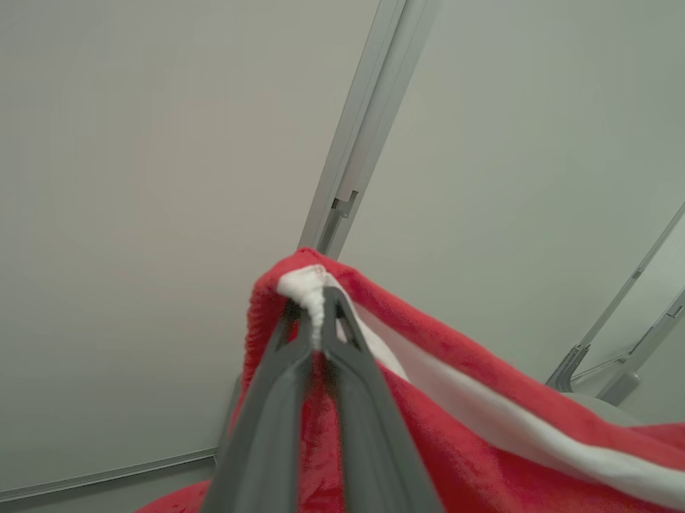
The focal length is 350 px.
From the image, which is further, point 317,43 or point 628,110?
point 628,110

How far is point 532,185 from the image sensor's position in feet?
2.038

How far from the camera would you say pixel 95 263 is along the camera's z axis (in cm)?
29.8

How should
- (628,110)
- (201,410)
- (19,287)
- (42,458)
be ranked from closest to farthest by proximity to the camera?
(19,287) → (42,458) → (201,410) → (628,110)

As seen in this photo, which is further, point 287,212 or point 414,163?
point 414,163

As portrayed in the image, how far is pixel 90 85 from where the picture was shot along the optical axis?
0.790 ft

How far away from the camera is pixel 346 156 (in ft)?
1.315

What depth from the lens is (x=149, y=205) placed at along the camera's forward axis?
0.301 meters

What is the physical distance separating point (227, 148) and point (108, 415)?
334 millimetres

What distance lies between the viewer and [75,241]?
28.0cm

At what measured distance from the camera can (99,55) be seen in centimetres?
23.6

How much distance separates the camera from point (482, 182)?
54.8cm

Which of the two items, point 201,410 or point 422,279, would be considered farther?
point 422,279

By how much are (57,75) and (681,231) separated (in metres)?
1.324

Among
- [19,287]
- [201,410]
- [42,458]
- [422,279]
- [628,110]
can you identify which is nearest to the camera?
[19,287]

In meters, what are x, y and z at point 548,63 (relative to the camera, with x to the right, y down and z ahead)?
(0.282, -0.266, 0.495)

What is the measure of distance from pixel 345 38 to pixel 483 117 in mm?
237

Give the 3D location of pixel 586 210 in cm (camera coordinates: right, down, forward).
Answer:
(52.2, -9.8, 76.8)

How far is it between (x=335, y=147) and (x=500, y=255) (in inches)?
17.43

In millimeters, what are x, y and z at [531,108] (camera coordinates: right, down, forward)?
(274, -215, 524)

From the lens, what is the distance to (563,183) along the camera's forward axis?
673 millimetres

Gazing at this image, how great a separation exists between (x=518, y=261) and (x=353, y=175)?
47.8 centimetres

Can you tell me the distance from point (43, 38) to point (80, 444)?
41.1 cm
